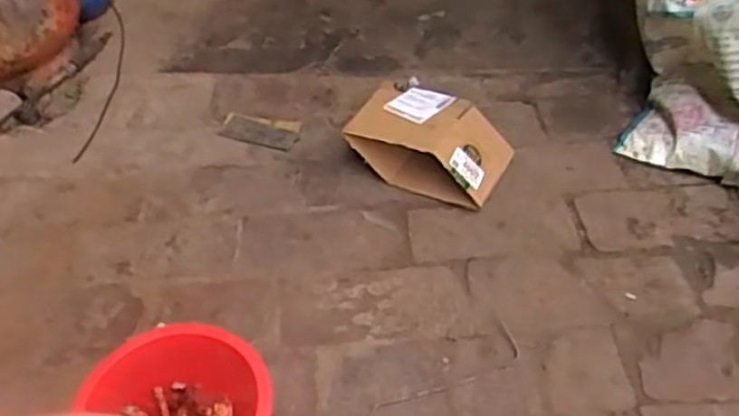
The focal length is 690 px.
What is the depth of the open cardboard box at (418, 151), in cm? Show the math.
Edge pixels: (347, 123), (506, 169)
Physical size ≈ 24.8 cm
Size in the image = sqrt((506 - 347)^2 + (169 - 123)^2) = 166 px
Distance from the camera = focal length * physical size / size in the image = 690 * 24.8 / 166 = 103.1 cm
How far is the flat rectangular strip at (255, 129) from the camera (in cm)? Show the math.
Edge pixels: (221, 127), (298, 137)
Physical size ≈ 13.0 cm
Size in the image = sqrt((298 - 221)^2 + (137 - 127)^2) = 78 px
Distance from the camera = focal length * physical size / size in the image = 690 * 13.0 / 78 = 115.0 cm
